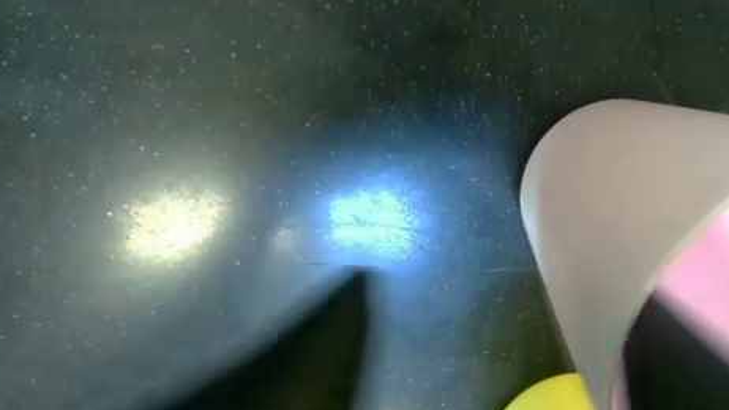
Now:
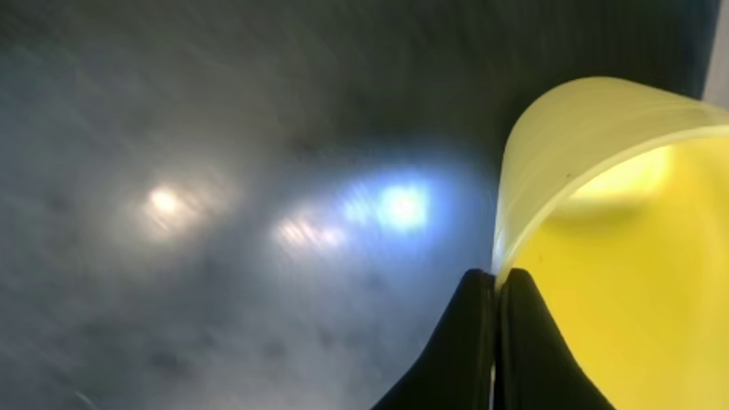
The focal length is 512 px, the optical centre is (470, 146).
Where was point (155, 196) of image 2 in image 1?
out of view
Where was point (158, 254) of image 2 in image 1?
out of view
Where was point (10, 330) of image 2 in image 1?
out of view
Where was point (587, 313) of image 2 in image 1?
out of view
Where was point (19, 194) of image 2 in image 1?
out of view
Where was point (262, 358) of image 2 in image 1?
out of view
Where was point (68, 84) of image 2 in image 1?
out of view
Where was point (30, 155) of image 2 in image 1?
out of view
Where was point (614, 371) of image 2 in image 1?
out of view
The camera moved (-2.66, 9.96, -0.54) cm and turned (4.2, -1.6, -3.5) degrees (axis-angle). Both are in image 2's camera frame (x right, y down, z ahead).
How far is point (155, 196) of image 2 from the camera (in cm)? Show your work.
Same point in image 1: out of view, so can't triangulate
Depth by eye ~ 16.2 cm
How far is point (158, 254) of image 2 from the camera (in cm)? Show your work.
Same point in image 1: out of view, so can't triangulate
Depth by eye ~ 16.4 cm
